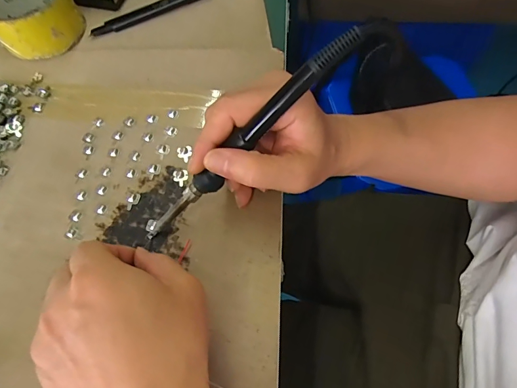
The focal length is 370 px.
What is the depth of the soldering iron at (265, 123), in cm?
24.9
